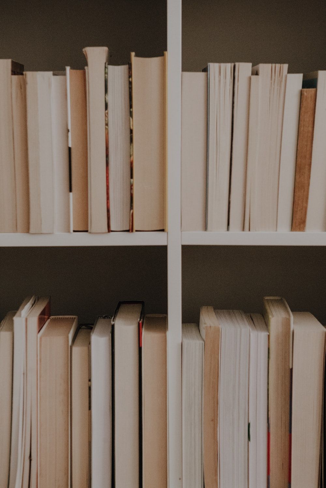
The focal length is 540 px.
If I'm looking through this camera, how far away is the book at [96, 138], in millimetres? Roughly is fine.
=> 637 mm
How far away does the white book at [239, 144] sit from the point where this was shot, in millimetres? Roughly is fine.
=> 653 mm
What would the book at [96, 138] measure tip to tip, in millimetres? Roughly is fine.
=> 220 mm
